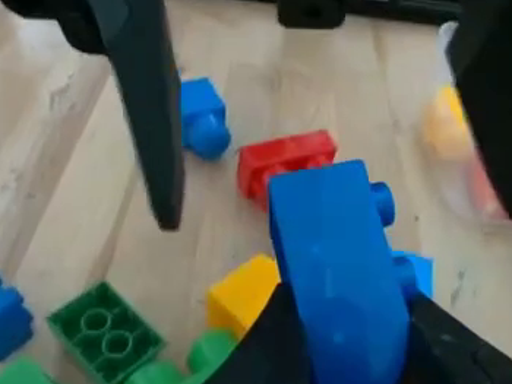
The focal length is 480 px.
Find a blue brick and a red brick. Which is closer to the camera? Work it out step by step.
Blue brick: pixel (334, 288), depth ≈ 8.7 cm
Red brick: pixel (287, 156), depth ≈ 30.0 cm
Compare the depths: 8.7 < 30.0
Closer to the camera: blue brick
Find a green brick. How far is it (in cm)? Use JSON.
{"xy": [101, 323], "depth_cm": 22.3}
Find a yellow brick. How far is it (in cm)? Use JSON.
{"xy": [243, 294], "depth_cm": 22.6}
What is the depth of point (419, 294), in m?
0.097
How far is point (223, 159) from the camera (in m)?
0.335
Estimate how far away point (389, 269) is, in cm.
8.9
